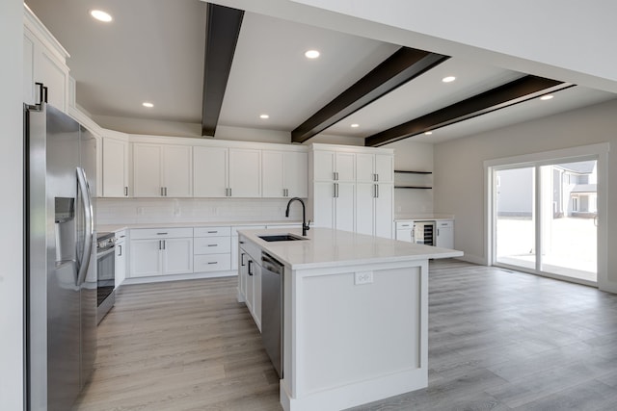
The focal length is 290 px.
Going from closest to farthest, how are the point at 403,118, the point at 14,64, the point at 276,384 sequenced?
the point at 14,64 < the point at 276,384 < the point at 403,118

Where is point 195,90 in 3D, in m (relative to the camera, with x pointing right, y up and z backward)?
(-1.46, 1.48, -3.79)

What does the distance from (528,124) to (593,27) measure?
3353 millimetres

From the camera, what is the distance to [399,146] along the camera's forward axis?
22.2ft

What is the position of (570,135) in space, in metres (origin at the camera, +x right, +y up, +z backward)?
(4.07, 1.10, -4.57)

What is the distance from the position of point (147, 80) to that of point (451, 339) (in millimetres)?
4271

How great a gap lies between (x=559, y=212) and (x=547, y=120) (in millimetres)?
1551

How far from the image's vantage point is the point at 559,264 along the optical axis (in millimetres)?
4980

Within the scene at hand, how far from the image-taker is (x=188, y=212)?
528 centimetres

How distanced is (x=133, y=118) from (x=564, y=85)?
5.94 m

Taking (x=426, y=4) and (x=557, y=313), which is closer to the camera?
(x=426, y=4)

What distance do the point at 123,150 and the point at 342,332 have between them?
441 cm

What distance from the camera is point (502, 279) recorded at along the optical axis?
475 cm

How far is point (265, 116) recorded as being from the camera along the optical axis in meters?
4.92

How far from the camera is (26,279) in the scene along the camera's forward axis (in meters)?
1.32

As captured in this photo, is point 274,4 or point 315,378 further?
point 315,378

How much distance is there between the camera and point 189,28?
2.45 m

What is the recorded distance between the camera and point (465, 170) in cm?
631

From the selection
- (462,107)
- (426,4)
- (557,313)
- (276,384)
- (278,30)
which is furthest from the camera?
(462,107)

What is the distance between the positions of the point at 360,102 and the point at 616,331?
11.5ft

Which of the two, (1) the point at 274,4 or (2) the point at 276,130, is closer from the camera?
(1) the point at 274,4

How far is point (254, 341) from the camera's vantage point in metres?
2.65

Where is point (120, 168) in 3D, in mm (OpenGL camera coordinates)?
(-2861, 556, -4453)
